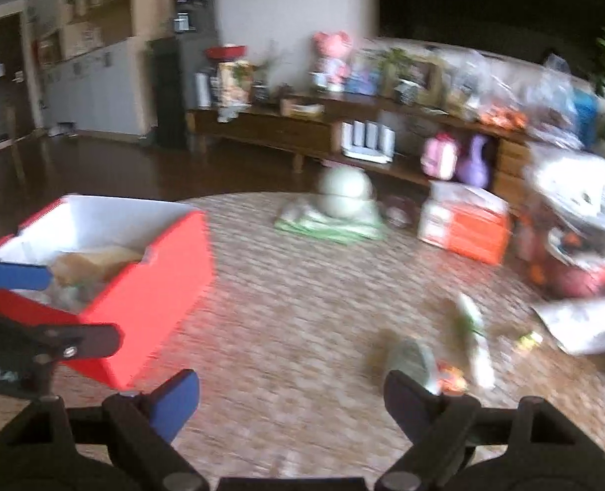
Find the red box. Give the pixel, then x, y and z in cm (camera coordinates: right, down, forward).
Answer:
[152, 288], at (-15.8, 4.3, 36.8)

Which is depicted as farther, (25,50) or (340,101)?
(25,50)

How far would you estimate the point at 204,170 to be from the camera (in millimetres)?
2318

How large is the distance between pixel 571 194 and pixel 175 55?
8.553 feet

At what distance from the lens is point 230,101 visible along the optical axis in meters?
2.342

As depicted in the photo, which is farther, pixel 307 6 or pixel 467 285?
pixel 307 6

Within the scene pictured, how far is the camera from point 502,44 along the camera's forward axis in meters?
1.394

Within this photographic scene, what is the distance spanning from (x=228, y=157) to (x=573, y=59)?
2.198 meters

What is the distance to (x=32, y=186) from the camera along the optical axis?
8.000ft

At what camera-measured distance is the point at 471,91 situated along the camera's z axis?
1.451 m

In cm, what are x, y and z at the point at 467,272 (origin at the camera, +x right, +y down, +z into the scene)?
(24.5, 3.5, 51.2)

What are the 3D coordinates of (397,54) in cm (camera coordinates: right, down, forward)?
(50.0, -102.6, 174.9)

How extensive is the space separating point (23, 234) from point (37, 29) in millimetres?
5335

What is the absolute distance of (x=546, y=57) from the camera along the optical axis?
4.205 ft

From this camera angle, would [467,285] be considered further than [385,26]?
No

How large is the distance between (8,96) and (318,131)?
15.587 ft

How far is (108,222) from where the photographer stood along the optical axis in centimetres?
50.6

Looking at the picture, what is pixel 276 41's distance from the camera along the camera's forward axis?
87.58 inches
